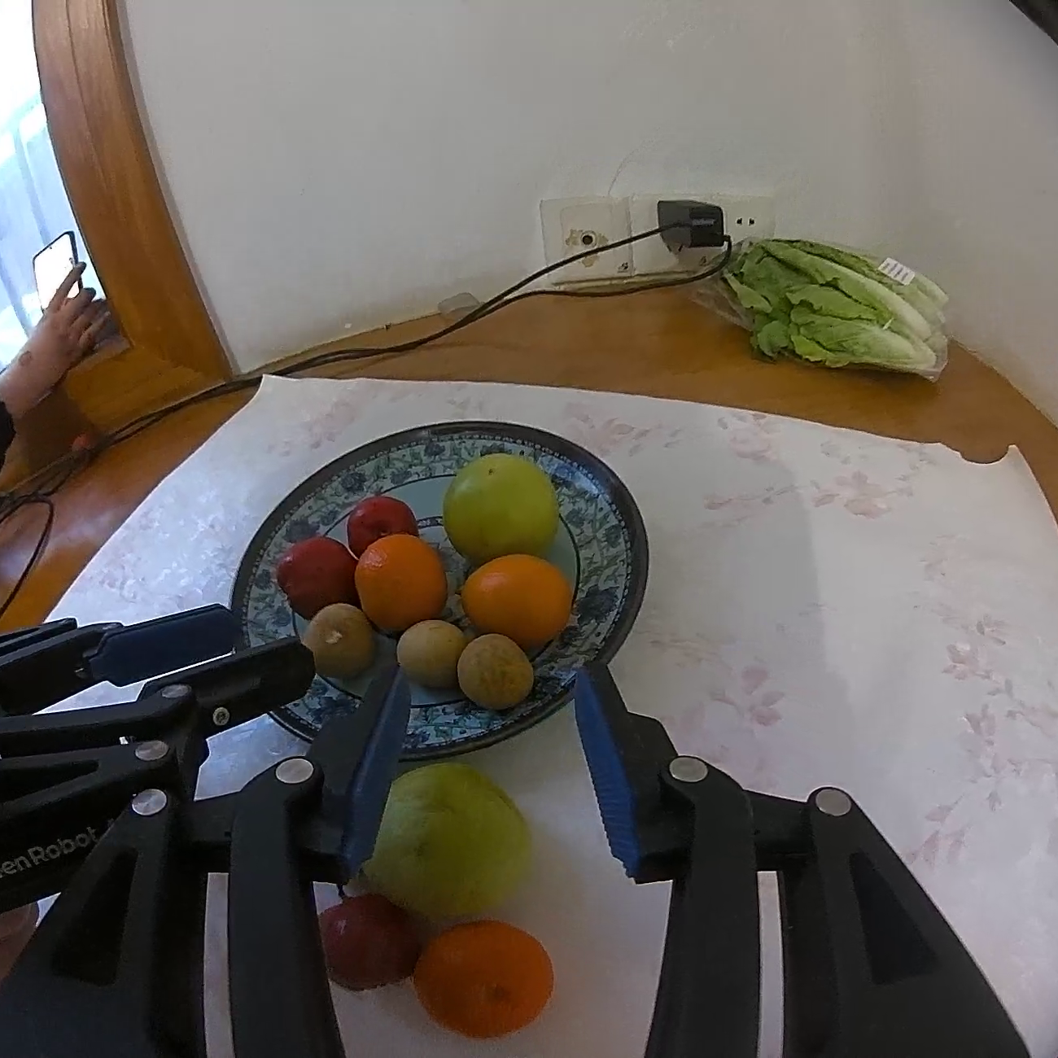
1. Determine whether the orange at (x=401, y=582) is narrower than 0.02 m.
no
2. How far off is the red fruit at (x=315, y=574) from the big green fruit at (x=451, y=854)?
0.117 m
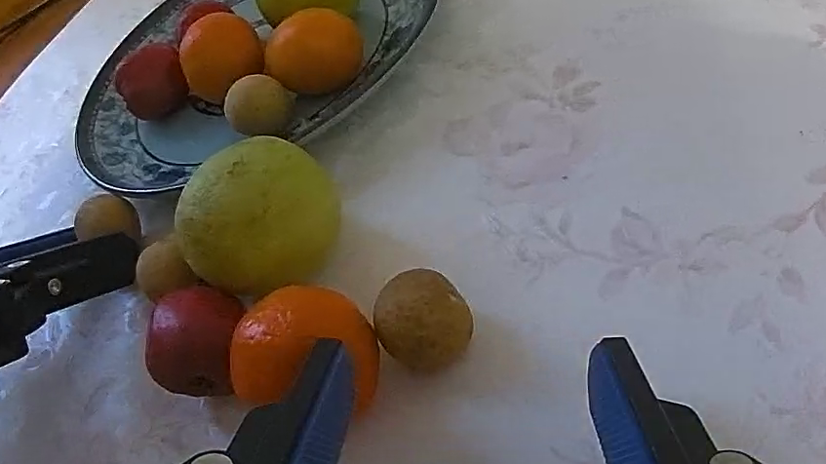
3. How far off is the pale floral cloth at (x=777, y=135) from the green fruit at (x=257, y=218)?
0.149 m
